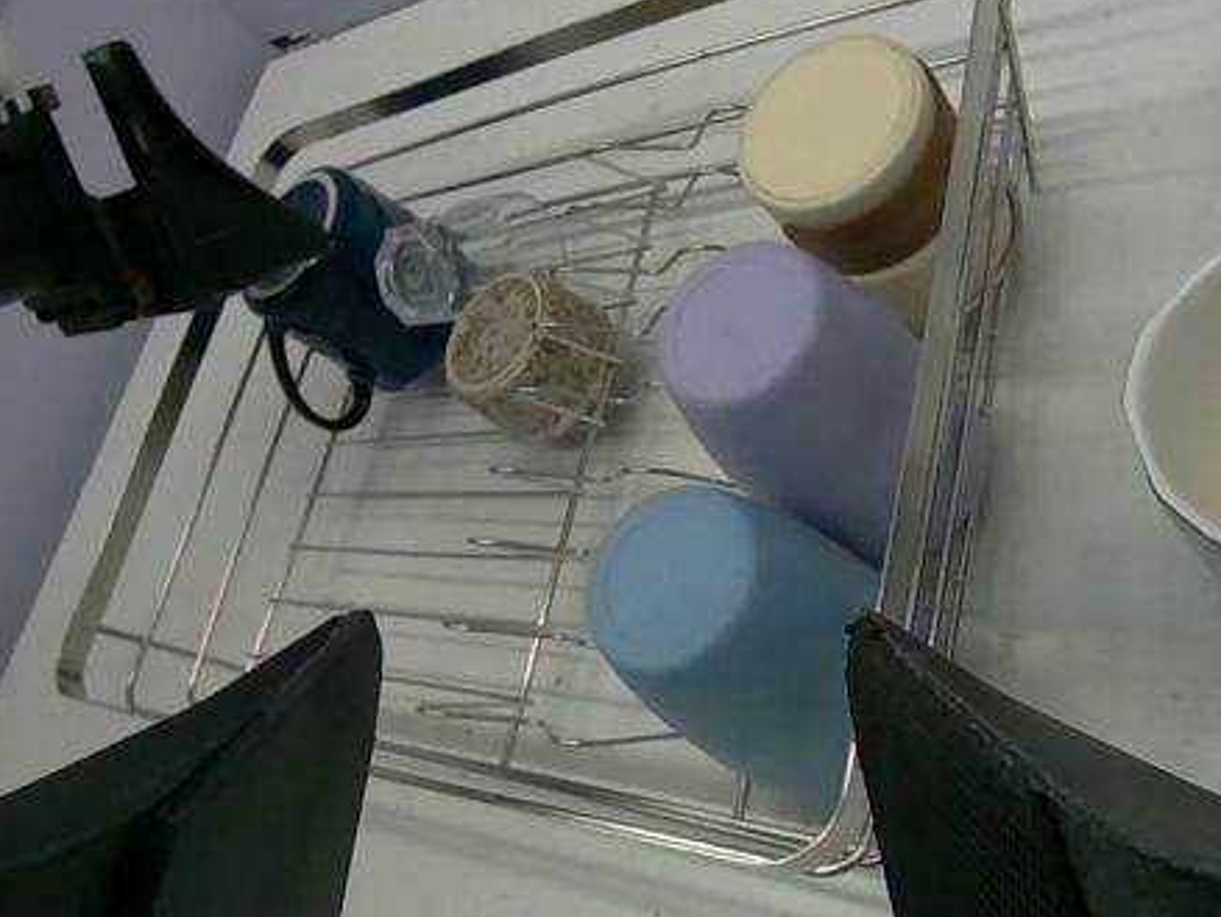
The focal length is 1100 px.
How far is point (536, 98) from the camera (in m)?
0.643
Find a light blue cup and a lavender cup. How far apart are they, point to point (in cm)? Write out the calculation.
Light blue cup: at (723, 603), depth ≈ 25.9 cm
Lavender cup: at (793, 366), depth ≈ 28.3 cm
Offset across the image ≈ 6.1 cm
Depth offset = 28.3 - 25.9 = 2.4 cm
Distance = √(offset across the image² + depth offset²) = √(6.1² + 2.4²) = 6.6 cm
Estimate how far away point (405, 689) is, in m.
0.514
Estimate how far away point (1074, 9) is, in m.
0.440
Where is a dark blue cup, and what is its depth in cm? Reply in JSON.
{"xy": [321, 302], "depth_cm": 51.2}
